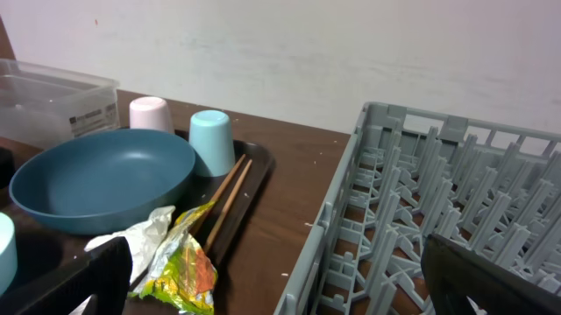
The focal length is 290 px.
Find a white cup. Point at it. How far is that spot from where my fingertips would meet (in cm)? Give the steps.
Where the fingertips would meet: at (277, 260), depth ≈ 9.5 cm
White cup: at (149, 108), depth ≈ 43.9 cm
Ahead = object depth - fingertip depth = 43.9 - 9.5 = 34.4 cm
Right of the fingertips ≈ -19.9 cm
Down from the fingertips ≈ -10.8 cm
Distance = √(ahead² + right² + down²) = √(34.4² + (-19.9)² + (-10.8)²) = 41.2 cm
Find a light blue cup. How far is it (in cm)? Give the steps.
Pixel: (211, 140)
Edge pixels: (207, 110), (214, 176)
Apparent size = √((214 - 207)² + (176 - 110)²) = 66 px
Real size ≈ 10.0 cm
Distance from the camera = focal length × real size / apparent size = 290 × 10.0 / 66 = 43.9 cm
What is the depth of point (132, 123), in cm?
45.2
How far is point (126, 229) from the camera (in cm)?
29.3
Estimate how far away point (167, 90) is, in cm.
72.5
